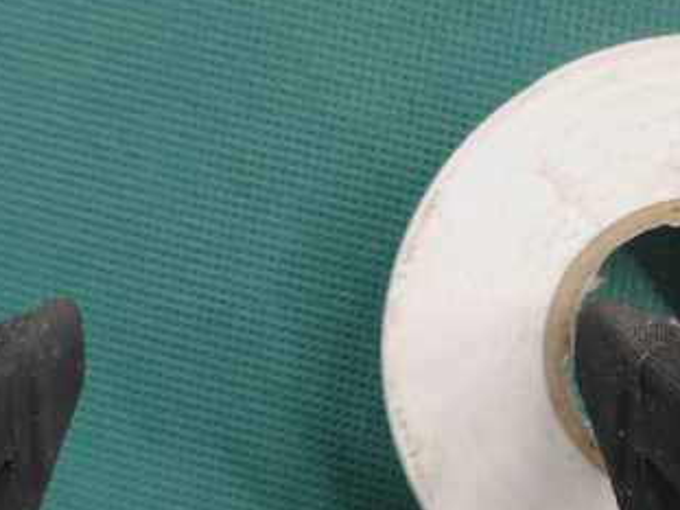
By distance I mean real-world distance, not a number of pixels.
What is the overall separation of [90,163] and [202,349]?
0.030 meters

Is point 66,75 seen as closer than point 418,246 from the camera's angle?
No

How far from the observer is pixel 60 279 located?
190 mm

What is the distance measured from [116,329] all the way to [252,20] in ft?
0.151

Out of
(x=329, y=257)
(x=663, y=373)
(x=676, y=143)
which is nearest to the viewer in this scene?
(x=663, y=373)

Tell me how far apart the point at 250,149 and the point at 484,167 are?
0.123 ft

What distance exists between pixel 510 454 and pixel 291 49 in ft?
0.205

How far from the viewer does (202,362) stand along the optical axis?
18.9 centimetres

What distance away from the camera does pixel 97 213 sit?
19.0cm

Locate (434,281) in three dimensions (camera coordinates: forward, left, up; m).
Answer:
(0.168, -0.011, -0.003)

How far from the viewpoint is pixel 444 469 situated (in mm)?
168

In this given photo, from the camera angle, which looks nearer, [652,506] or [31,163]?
[652,506]

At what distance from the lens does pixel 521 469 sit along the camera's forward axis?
0.167 m

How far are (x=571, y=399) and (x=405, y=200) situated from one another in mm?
38

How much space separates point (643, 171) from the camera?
16.4 centimetres

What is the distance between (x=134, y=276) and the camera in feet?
0.623

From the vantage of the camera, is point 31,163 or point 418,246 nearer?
point 418,246

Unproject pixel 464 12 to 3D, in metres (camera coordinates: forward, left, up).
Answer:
(0.189, -0.017, 0.033)

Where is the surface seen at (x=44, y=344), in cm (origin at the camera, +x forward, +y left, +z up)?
(14.0, 3.0, -0.9)

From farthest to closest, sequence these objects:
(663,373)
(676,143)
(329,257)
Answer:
(329,257) > (676,143) > (663,373)

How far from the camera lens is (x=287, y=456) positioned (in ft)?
0.617

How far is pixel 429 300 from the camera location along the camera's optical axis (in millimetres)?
168

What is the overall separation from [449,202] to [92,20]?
0.193ft
